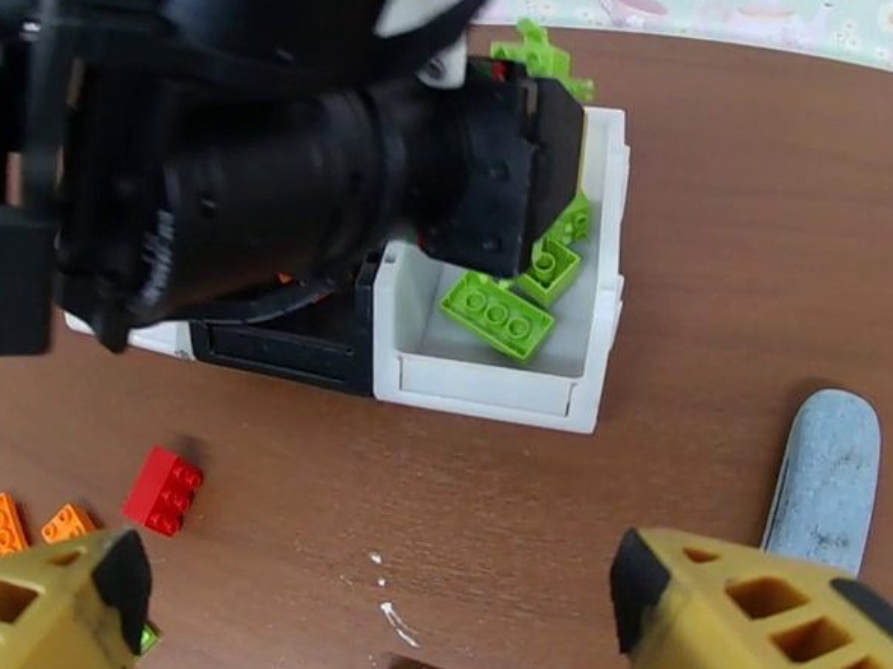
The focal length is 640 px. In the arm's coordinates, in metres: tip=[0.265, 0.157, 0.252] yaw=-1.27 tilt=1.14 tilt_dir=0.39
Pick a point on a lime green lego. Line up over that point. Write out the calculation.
Lime green lego: at (508, 322)
Where the gripper would land: (489, 638)
Error right in the picture ≈ 0.022 m
Error up in the picture ≈ 0.179 m
Picture right, in the arm's axes = (cos(yaw), sin(yaw)) = (cos(-1.27), sin(-1.27)) = (0.296, -0.955)
Picture up, in the arm's axes = (-sin(yaw), cos(yaw)) = (0.955, 0.296)
Move = error right * picture right + error up * picture up = 0.022 * (0.296, -0.955) + 0.179 * (0.955, 0.296) = (0.177, 0.032) m
Target = tip + move = (0.265, 0.157) + (0.177, 0.032) = (0.442, 0.189) m
Length of the move = sqrt(0.177^2 + 0.032^2) = 0.180 m
Lined up already (within 0.02 m)? 0.180 >= 0.02, so no
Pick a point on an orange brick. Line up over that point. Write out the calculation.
Orange brick: at (2, 527)
Where the gripper would land: (489, 638)
Error right in the picture ≈ -0.328 m
Error up in the picture ≈ 0.047 m
Picture right, in the arm's axes = (cos(yaw), sin(yaw)) = (cos(-1.27), sin(-1.27)) = (0.296, -0.955)
Picture up, in the arm's axes = (-sin(yaw), cos(yaw)) = (0.955, 0.296)
Move = error right * picture right + error up * picture up = -0.328 * (0.296, -0.955) + 0.047 * (0.955, 0.296) = (-0.052, 0.327) m
Target = tip + move = (0.265, 0.157) + (-0.052, 0.327) = (0.213, 0.484) m
Length of the move = sqrt((-0.052)^2 + 0.327^2) = 0.331 m
Lined up already (within 0.02 m)? 0.331 >= 0.02, so no
